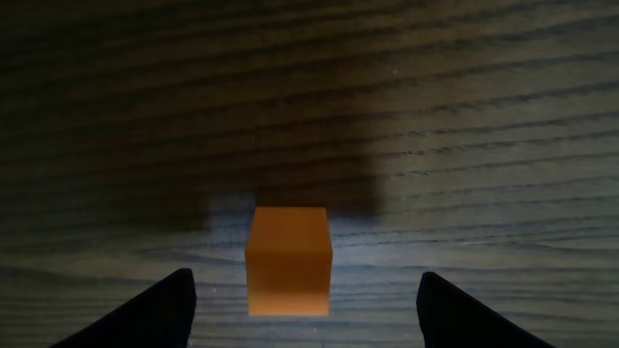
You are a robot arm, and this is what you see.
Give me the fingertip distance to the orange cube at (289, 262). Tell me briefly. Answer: The separation between the fingertips and the orange cube at (289, 262) measures 1.3 cm.
